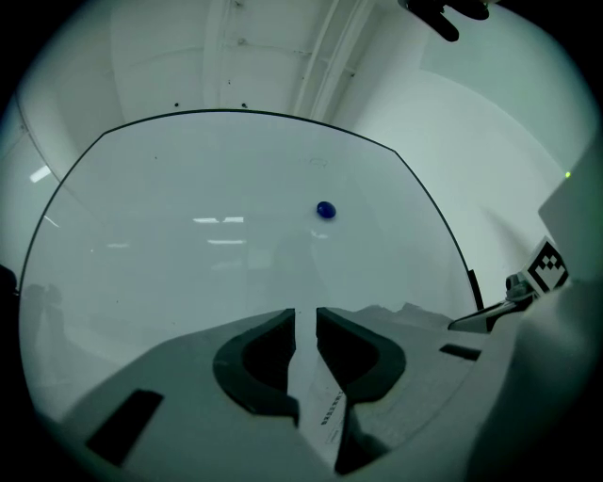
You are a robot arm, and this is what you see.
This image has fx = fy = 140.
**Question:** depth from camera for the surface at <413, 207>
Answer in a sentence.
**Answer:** The surface at <413, 207> appears at a camera distance of 0.314 m.

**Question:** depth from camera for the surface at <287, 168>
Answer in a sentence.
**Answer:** The surface at <287, 168> appears at a camera distance of 0.236 m.

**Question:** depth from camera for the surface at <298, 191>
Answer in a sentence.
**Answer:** The surface at <298, 191> appears at a camera distance of 0.215 m.

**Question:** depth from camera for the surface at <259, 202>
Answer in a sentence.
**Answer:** The surface at <259, 202> appears at a camera distance of 0.185 m.

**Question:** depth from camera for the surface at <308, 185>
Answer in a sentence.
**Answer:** The surface at <308, 185> appears at a camera distance of 0.228 m.

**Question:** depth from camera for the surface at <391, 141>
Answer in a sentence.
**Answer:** The surface at <391, 141> appears at a camera distance of 0.968 m.

